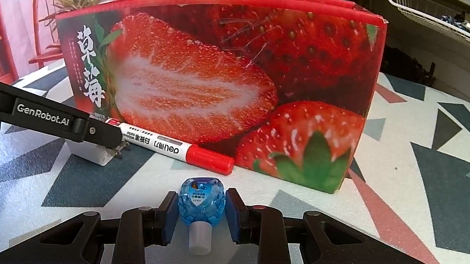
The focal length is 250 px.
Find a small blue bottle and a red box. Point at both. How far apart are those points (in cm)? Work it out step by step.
Small blue bottle: at (201, 200), depth: about 13.1 cm
Red box: at (266, 79), depth: about 14.6 cm
Difference in the image plane: about 8.0 cm
Depth difference = 14.6 - 13.1 = 1.5 cm
Total distance = sqrt(difference in the image plane^2 + depth difference^2) = sqrt(8.0^2 + 1.5^2) = 8.1 cm
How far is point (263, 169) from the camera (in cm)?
18.6
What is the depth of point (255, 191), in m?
0.18
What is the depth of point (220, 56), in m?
0.15
